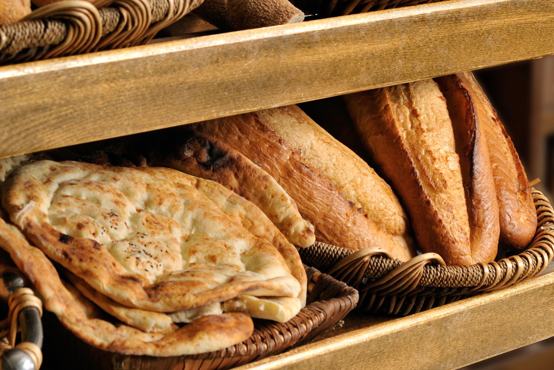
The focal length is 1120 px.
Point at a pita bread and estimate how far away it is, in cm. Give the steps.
Location: (141, 236)
Edge pixels: (2, 191), (300, 292)
Apparent size = √((300 - 2)² + (292 - 191)²) = 315 px
True size ≈ 31.8 cm
Distance from the camera = focal length × true size / apparent size = 1120 × 31.8 / 315 = 113.1 cm
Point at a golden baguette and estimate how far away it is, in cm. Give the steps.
Location: (417, 162)
Edge pixels: (386, 89), (464, 265)
Apparent size = √((464 - 386)² + (265 - 89)²) = 193 px
True size ≈ 23.2 cm
Distance from the camera = focal length × true size / apparent size = 1120 × 23.2 / 193 = 134.6 cm
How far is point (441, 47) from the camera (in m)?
1.266
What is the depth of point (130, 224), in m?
1.153
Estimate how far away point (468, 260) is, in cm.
131.6
